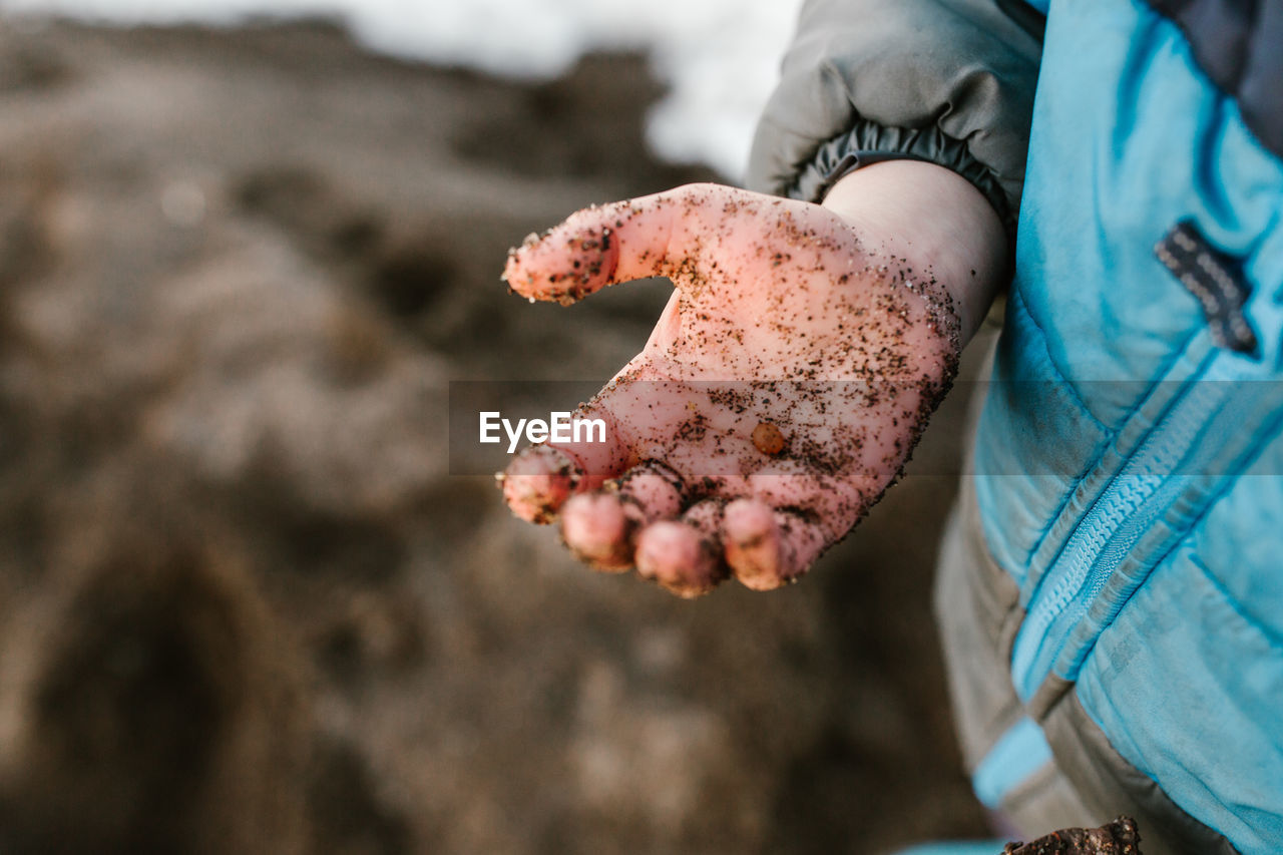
How far does the elastic cuff at (898, 149) lie from the point of view of this shot?
A. 24.4 cm
B. 46.8 cm
A
